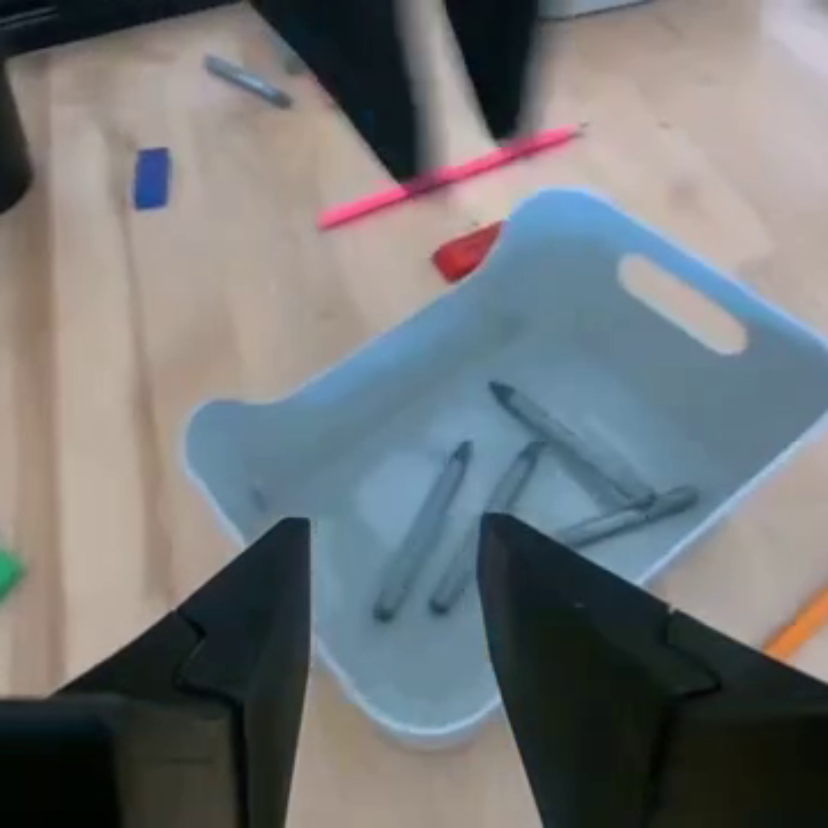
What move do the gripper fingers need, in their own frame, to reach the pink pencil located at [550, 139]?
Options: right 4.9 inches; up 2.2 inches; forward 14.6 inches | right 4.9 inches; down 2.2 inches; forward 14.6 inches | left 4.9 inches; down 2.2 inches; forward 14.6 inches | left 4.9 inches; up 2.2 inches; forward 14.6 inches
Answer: right 4.9 inches; up 2.2 inches; forward 14.6 inches
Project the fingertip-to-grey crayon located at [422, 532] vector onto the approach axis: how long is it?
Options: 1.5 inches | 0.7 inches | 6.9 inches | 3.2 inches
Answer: 6.9 inches
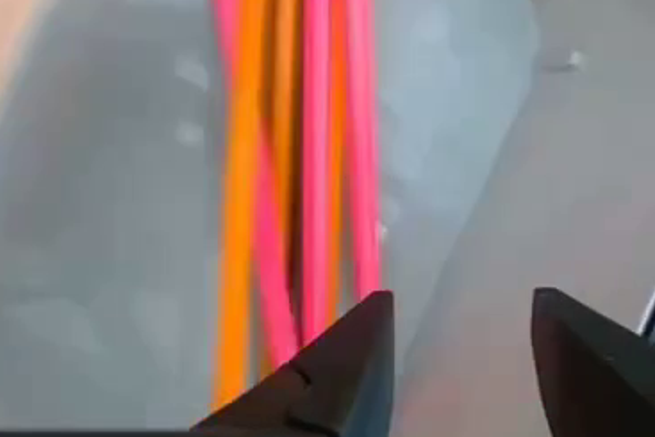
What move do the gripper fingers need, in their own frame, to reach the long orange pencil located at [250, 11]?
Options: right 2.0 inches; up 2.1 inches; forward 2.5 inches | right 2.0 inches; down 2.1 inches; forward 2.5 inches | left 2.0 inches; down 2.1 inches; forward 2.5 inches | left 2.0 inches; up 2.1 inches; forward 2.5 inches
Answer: left 2.0 inches; up 2.1 inches; forward 2.5 inches
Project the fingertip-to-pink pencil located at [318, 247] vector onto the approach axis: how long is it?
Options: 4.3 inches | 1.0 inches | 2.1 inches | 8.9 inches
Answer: 2.1 inches
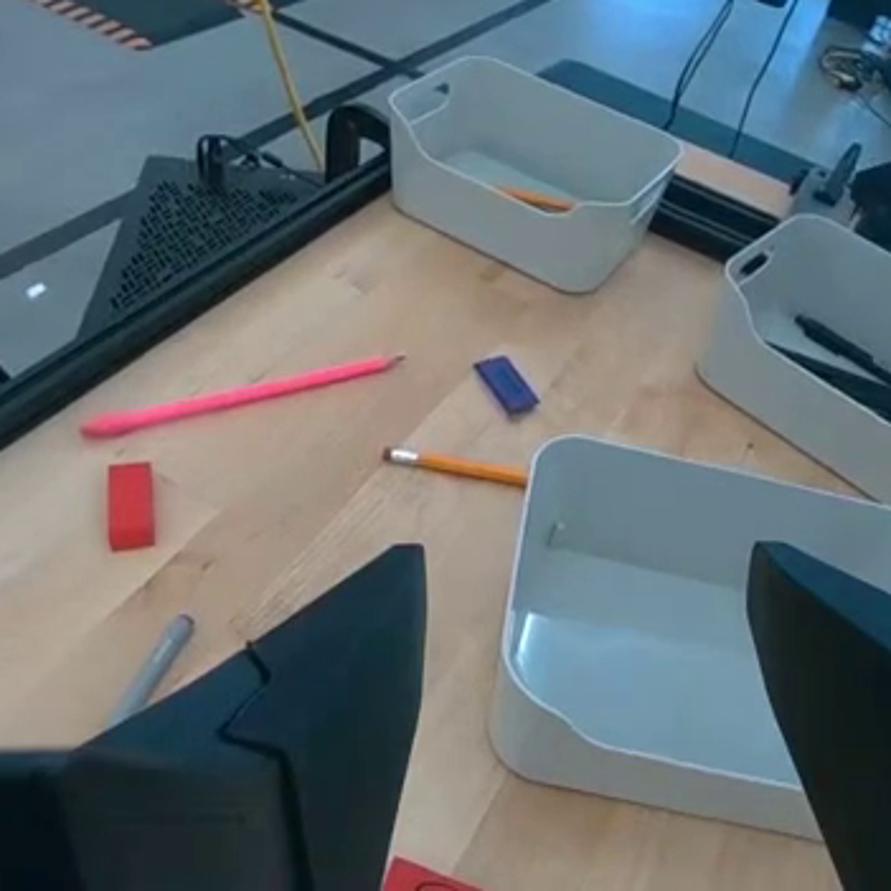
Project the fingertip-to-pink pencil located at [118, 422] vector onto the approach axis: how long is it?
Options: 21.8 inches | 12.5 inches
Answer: 12.5 inches
